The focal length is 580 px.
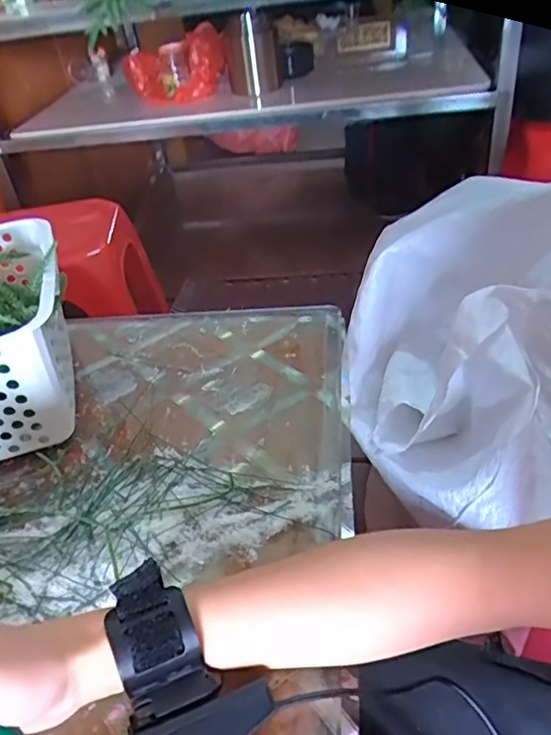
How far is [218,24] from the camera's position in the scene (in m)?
1.22

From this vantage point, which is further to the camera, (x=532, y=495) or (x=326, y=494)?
(x=532, y=495)

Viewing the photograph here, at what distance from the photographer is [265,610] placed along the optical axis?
280 millimetres

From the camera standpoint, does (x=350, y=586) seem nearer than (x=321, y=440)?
Yes

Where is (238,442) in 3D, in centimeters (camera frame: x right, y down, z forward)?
(-2.8, 5.7, 44.2)

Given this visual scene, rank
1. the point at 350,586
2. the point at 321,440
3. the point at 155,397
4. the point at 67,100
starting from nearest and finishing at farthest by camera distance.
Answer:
1. the point at 350,586
2. the point at 321,440
3. the point at 155,397
4. the point at 67,100

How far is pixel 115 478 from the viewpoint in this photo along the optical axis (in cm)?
41.8

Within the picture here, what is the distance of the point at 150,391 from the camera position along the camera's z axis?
49.8cm

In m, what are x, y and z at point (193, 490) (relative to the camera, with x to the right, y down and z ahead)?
(-0.057, 0.085, 0.400)

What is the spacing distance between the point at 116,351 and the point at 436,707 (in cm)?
39.4

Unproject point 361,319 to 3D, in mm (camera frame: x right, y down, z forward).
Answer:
(97, -54, 661)

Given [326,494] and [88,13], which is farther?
[88,13]

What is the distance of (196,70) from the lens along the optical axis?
50.02 inches

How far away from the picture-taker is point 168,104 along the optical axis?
1302 millimetres

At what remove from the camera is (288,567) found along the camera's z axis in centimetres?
29.1

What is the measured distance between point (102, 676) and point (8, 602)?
0.468 feet

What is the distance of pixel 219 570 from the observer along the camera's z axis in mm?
360

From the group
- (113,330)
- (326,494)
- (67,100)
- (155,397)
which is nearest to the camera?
(326,494)

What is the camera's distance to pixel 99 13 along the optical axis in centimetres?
102.8

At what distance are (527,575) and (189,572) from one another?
193 mm

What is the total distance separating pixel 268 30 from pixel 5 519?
112.1 centimetres

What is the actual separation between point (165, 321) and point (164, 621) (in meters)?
0.38

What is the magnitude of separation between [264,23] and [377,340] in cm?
82.7
